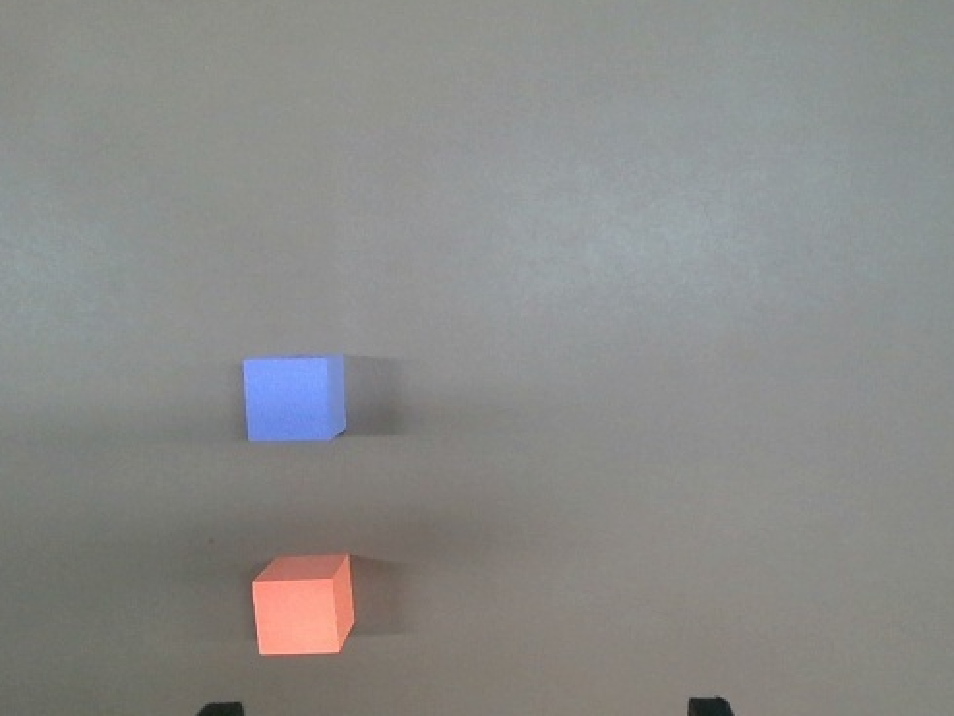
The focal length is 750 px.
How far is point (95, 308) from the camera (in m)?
0.587
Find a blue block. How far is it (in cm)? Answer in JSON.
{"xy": [295, 393], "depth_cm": 54.0}
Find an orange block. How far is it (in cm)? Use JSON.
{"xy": [304, 593], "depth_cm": 56.6}
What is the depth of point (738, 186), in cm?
57.0
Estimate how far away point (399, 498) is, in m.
0.615
